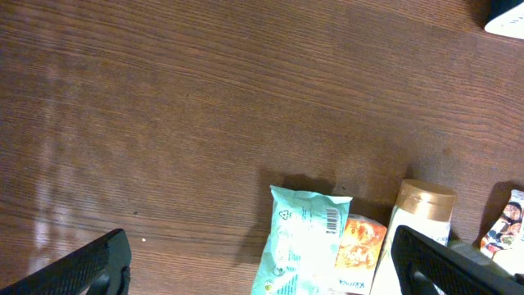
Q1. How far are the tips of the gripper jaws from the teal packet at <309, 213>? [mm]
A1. About 161mm.

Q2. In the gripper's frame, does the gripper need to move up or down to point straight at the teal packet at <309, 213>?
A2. The gripper should go down.

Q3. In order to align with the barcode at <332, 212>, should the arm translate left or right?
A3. It's right for the barcode at <332, 212>.

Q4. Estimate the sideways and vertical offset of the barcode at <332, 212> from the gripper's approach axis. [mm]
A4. Go 67mm to the right and 95mm down.

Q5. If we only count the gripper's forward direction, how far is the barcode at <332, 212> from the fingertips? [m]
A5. It's 0.130m.

